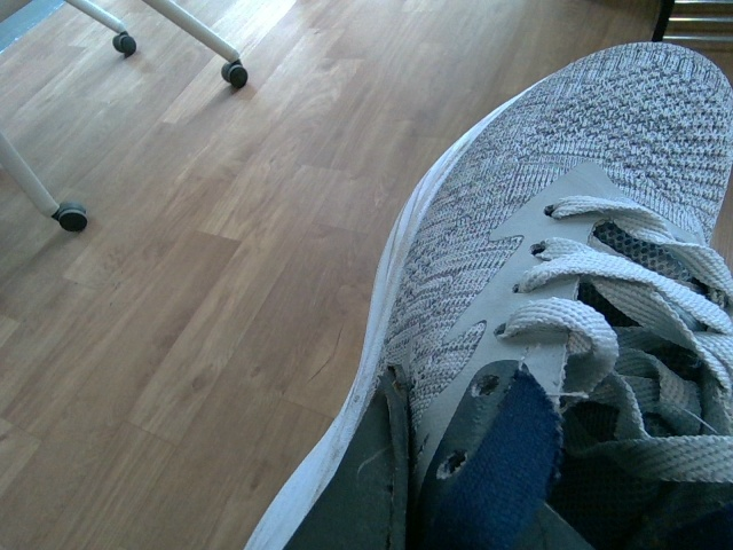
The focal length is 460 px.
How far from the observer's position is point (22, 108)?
1.281m

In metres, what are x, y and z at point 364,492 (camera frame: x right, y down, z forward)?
(0.000, 0.030, 0.064)

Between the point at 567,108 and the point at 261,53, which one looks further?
the point at 261,53

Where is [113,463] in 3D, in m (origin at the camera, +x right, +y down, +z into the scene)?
(-0.349, 0.252, 0.627)

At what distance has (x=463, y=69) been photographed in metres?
0.907

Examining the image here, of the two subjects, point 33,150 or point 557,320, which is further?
point 33,150

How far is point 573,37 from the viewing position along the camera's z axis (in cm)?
88.2

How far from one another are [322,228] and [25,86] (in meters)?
1.225

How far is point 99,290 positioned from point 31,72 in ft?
3.465

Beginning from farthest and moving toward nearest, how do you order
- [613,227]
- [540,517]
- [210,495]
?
[210,495] > [613,227] > [540,517]

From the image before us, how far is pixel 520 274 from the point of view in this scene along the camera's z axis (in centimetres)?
9.4

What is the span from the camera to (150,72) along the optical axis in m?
1.217

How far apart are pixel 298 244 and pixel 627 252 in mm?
673

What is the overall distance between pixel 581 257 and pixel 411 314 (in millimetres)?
39

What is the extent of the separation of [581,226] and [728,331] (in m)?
0.036

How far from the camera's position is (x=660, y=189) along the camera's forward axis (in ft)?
0.391

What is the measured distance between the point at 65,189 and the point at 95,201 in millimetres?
110

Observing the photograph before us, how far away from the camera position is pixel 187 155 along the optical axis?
37.99 inches

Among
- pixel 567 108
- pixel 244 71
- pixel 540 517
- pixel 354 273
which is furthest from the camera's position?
pixel 244 71

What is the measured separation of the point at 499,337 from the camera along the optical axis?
8.2cm

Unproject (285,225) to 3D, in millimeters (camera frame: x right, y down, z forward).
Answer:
(-138, -96, 784)

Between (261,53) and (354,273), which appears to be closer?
(354,273)

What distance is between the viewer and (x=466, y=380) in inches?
3.12
